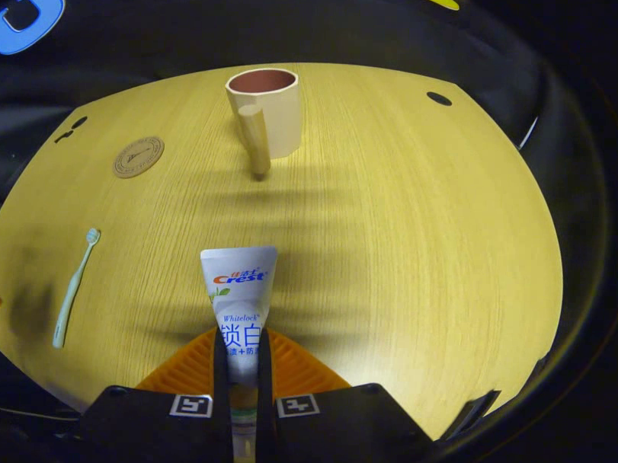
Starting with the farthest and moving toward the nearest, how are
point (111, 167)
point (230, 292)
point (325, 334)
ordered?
point (111, 167) → point (325, 334) → point (230, 292)

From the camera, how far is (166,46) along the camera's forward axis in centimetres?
31.0

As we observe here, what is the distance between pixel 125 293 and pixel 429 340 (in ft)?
0.985

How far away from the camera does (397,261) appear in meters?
0.219

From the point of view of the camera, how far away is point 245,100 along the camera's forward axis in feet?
0.646

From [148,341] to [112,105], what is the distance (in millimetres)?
632

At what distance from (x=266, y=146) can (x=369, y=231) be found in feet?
0.432

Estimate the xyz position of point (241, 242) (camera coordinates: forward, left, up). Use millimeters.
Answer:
(223, 63, -12)

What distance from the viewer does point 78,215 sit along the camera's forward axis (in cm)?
23.0

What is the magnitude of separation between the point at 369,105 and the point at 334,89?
0.253ft

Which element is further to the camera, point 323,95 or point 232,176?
point 323,95

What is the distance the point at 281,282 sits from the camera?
0.206 meters

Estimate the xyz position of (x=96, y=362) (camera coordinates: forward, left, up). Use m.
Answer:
(0.145, 0.203, -0.165)

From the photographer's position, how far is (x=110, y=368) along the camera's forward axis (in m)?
0.146

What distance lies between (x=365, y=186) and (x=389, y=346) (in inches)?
7.10

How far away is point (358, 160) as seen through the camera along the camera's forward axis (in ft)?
0.907

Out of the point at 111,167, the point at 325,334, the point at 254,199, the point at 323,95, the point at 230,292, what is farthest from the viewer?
the point at 323,95

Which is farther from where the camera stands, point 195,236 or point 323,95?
point 323,95

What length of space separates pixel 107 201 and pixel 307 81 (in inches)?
16.42

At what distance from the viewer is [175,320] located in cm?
18.3

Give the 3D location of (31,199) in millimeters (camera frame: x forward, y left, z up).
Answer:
(243, 547, 73)

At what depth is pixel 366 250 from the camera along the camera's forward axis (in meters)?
0.223
